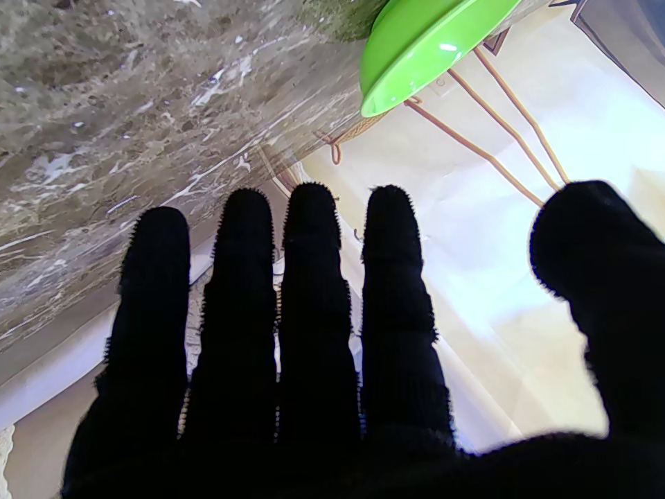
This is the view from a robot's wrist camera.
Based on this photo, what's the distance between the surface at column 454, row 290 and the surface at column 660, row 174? 48 cm
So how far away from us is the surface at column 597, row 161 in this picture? 72 cm
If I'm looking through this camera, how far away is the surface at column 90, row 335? 45 cm
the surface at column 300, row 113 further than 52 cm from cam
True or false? false
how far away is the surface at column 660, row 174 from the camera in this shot 73 cm
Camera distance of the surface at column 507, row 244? 63 cm
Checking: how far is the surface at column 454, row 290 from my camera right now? 59 cm
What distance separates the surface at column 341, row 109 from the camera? 45 cm
